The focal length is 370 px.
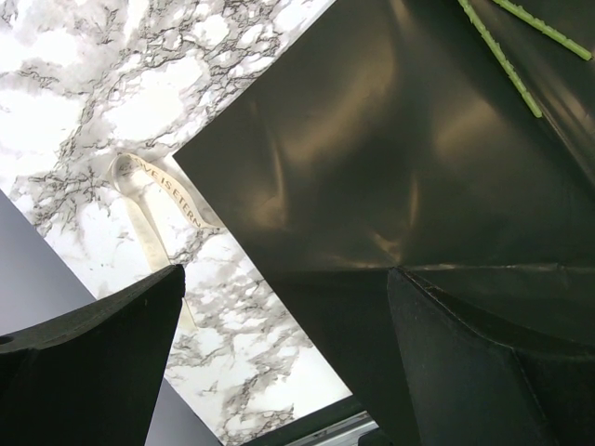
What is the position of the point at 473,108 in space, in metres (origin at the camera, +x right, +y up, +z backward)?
(0.131, 0.090, -0.273)

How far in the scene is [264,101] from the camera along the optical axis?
0.297m

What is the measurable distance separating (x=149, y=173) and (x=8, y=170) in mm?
168

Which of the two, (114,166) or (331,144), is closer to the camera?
(331,144)

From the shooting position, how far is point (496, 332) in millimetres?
81

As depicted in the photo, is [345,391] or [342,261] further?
[345,391]

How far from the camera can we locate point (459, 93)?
272 millimetres

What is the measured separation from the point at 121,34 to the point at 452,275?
35.5cm

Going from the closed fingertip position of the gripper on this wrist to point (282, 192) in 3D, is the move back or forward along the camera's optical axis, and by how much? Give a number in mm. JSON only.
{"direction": "forward", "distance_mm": 158}

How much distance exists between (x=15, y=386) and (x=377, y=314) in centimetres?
28.8

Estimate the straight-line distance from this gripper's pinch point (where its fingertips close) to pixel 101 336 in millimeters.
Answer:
74

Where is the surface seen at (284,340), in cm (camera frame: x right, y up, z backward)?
(-1.6, -11.9, -38.2)

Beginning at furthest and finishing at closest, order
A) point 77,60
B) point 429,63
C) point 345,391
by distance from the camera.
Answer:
point 345,391
point 77,60
point 429,63

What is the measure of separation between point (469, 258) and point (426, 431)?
0.223m

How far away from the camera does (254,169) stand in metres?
0.308

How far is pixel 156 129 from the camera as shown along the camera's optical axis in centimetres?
33.7

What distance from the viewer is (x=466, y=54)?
10.42 inches

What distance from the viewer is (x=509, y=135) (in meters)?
0.275

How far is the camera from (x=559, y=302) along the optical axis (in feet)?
0.991

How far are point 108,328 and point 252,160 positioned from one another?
9.08 inches

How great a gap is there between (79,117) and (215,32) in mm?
160

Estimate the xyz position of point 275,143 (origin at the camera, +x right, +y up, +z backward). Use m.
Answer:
(-0.020, 0.069, -0.301)

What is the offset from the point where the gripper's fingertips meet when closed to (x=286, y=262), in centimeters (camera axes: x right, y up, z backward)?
(-0.5, -1.1, -16.5)

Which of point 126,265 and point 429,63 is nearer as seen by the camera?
point 429,63

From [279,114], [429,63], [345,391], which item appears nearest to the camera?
[429,63]

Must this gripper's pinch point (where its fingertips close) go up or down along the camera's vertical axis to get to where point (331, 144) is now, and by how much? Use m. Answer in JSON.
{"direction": "up", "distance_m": 0.086}

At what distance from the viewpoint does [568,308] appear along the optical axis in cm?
30.3
